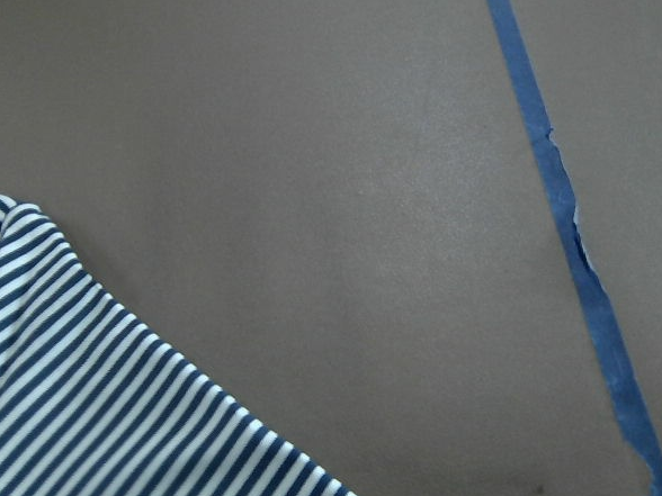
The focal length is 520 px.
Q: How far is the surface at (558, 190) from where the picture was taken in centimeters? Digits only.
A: 19.7
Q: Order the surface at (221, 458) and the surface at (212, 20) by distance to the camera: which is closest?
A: surface at (221, 458)
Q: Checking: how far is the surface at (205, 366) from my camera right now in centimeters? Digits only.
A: 18.4
